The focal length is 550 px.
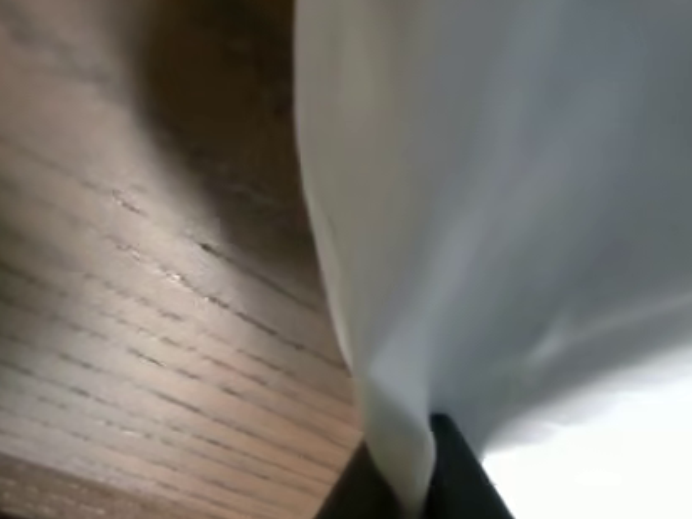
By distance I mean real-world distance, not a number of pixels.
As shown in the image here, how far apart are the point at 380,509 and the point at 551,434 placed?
0.126ft

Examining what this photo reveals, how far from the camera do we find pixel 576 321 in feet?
0.24

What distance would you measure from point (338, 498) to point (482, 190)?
1.57 inches

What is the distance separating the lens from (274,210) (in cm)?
6.6

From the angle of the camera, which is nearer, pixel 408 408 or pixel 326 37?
pixel 326 37

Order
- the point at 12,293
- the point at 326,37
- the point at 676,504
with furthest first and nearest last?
1. the point at 676,504
2. the point at 12,293
3. the point at 326,37

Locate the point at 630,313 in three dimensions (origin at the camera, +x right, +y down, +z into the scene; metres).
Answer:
(0.039, 0.008, 0.072)

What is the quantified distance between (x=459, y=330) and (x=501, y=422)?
23 mm

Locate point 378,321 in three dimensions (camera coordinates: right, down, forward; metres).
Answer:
(0.005, 0.008, 0.072)

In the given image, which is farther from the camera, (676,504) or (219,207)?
(676,504)

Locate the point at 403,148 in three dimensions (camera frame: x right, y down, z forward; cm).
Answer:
(0.6, -1.2, 5.9)

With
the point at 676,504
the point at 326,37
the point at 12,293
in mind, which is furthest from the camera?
the point at 676,504

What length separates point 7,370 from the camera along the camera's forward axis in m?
0.09

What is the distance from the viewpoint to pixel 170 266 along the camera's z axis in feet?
0.24

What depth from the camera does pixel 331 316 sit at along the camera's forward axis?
0.08 m

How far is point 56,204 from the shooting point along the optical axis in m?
0.07

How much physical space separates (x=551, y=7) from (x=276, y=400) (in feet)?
0.23

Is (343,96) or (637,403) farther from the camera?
(637,403)

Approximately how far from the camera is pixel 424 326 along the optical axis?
2.86 inches

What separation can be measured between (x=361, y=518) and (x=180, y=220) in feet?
0.13

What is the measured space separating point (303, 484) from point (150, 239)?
6.1 centimetres

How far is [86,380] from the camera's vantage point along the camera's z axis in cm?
8.8

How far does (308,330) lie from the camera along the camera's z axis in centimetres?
7.9
